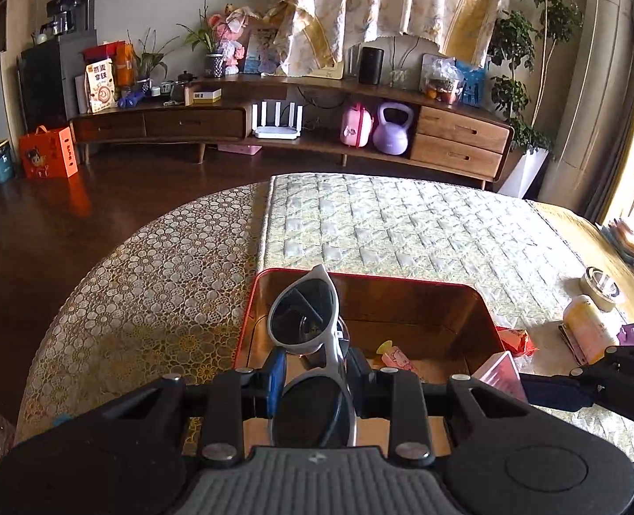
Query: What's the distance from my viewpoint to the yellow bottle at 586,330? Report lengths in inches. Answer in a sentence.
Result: Its depth is about 10.5in.
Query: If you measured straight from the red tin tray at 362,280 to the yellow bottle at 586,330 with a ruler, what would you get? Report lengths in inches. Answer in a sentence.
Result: It's about 10.6in.
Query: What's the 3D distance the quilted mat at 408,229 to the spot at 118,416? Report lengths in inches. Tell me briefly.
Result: Close to 16.2in.
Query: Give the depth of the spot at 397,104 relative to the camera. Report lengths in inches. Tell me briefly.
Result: Estimated at 58.2in.
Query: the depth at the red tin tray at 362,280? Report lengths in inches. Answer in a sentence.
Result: That's 9.9in.
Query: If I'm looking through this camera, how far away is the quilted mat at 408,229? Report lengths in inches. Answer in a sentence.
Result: I'd say 17.0in.
